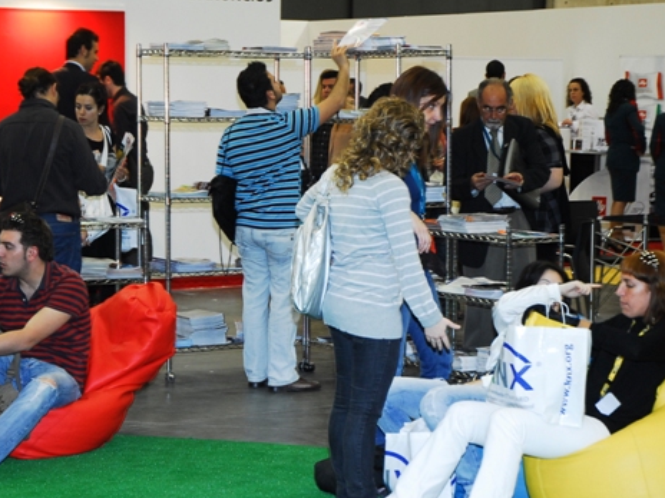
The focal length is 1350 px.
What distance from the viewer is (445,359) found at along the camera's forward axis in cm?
574

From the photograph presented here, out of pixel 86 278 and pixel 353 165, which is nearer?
pixel 353 165

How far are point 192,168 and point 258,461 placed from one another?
218 inches

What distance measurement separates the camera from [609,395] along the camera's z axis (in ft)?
14.5

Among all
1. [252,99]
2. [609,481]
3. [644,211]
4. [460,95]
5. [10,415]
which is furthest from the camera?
[460,95]

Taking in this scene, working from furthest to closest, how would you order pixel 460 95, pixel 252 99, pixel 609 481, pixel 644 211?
1. pixel 460 95
2. pixel 644 211
3. pixel 252 99
4. pixel 609 481

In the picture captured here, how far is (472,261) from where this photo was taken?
7201 mm

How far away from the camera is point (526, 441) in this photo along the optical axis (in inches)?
166

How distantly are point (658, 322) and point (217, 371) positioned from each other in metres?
3.67

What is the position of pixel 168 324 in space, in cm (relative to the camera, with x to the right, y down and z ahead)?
(-72, 33, 591)

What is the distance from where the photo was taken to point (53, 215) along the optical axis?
675cm

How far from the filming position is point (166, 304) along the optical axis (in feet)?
19.6

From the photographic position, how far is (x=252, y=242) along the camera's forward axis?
22.0 ft

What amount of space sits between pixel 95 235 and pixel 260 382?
1.26m

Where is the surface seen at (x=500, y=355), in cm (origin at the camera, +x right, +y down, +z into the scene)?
(54, 34, 431)

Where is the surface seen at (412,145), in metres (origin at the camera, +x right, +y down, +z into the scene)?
(0.26, -0.34, 4.39)

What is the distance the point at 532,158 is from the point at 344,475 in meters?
3.16

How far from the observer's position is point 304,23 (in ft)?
50.8

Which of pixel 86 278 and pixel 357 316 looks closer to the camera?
pixel 357 316

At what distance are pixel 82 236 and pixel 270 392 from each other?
1.47 meters

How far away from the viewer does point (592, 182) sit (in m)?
13.6

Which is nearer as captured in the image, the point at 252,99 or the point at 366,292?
the point at 366,292

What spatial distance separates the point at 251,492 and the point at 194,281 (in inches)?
241
